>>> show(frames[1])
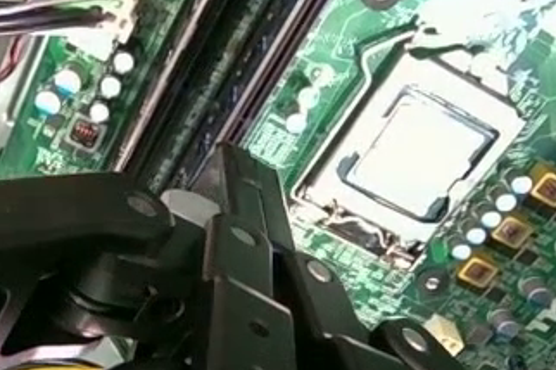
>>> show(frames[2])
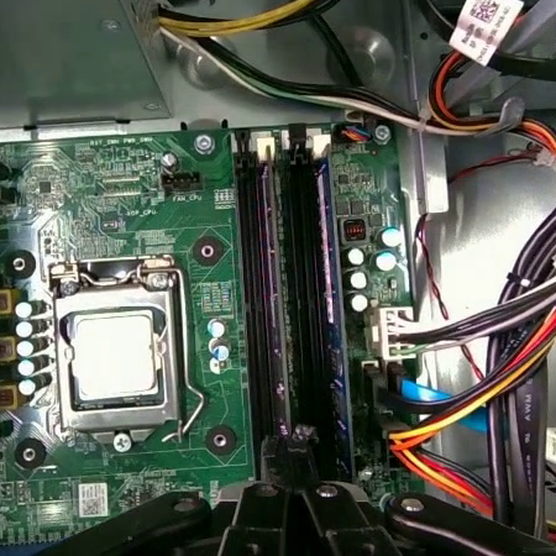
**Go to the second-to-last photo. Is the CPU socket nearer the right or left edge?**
Right.

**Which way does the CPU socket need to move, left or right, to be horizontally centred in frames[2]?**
Right.

